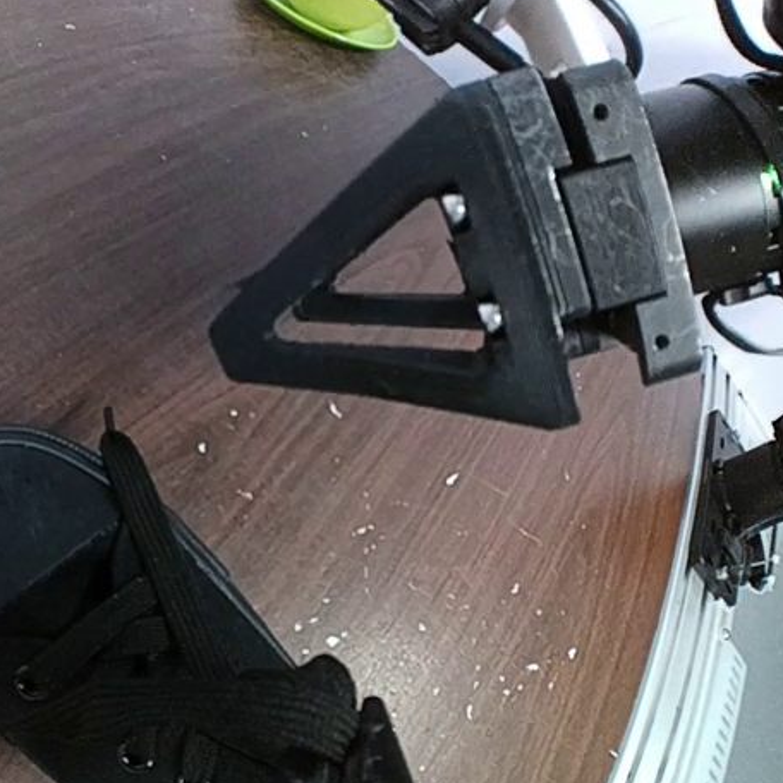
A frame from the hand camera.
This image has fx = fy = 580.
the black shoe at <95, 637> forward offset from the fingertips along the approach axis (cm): 3.4
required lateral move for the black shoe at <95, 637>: left
